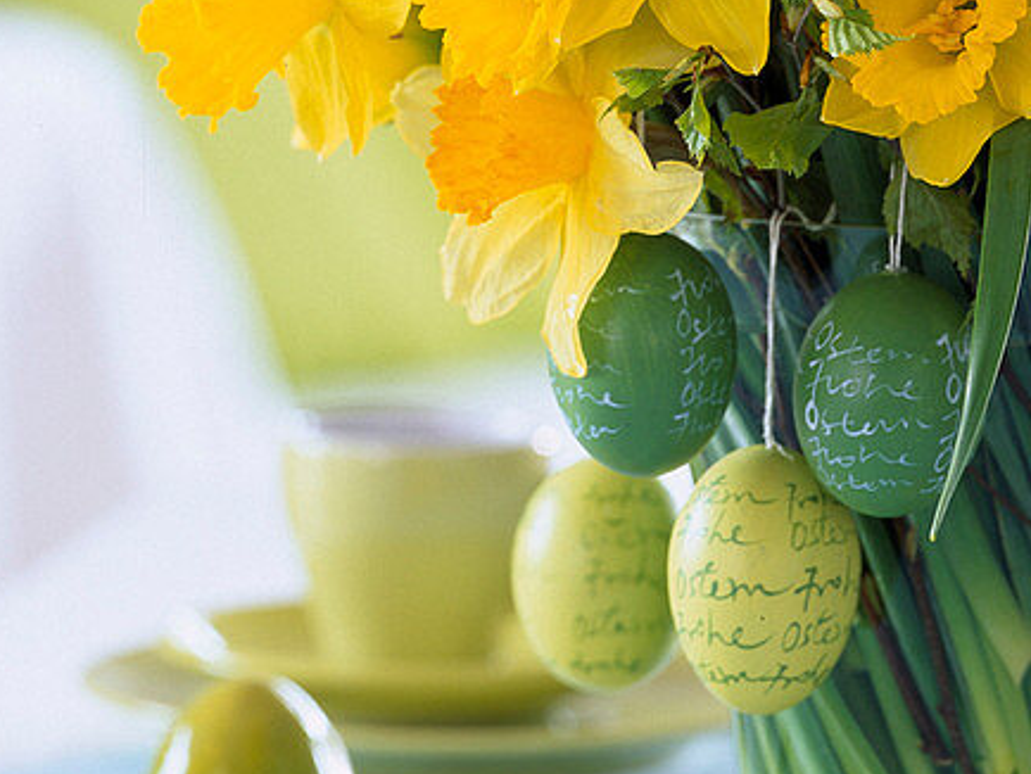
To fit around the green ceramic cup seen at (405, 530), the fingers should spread 0.07 metres.
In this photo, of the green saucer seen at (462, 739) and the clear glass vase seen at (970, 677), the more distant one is the green saucer.
